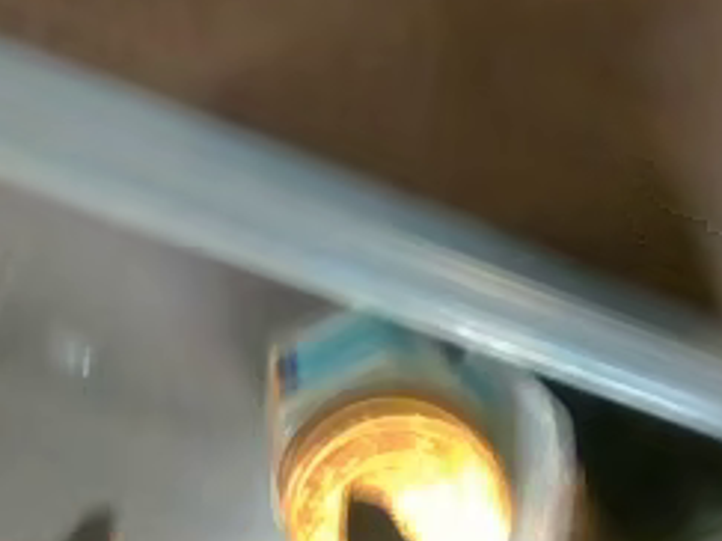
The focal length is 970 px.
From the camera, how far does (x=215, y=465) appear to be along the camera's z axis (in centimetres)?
22.7

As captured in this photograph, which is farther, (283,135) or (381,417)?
(283,135)

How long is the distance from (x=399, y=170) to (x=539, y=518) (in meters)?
0.08

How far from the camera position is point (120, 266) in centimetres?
20.7

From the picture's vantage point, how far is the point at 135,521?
22.8cm

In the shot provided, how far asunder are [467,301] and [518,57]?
5.4 cm

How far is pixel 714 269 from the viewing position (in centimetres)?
23.0

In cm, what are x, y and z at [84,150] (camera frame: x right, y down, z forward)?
(-5.9, -2.5, 19.7)

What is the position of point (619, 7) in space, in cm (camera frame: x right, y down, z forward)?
(5.2, -5.5, 20.7)

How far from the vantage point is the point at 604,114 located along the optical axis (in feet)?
0.70

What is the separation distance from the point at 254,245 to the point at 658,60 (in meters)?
0.09

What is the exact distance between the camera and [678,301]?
23.2 cm

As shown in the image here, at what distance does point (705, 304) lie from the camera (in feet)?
0.76

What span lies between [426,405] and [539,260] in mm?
63

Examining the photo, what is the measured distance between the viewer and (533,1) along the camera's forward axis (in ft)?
0.67

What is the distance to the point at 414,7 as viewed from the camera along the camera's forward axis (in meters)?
0.20

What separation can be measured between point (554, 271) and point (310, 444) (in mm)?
79

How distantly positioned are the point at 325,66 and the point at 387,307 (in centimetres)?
5.6

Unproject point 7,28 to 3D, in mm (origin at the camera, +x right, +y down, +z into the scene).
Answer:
(-72, -50, 187)

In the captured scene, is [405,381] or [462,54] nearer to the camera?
[405,381]
